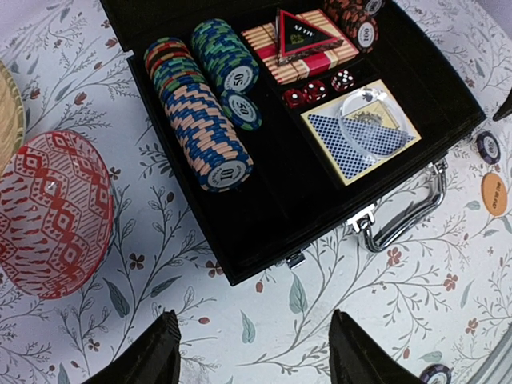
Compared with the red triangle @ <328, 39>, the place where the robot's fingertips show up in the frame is lower.
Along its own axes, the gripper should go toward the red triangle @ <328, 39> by 2.5 inches to the right and 4.5 inches up.
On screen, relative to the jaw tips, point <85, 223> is higher.
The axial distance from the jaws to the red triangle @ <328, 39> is 7.2 inches.
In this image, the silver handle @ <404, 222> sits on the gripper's right.
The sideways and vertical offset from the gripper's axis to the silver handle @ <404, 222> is 5.1 inches to the right and 1.1 inches down.
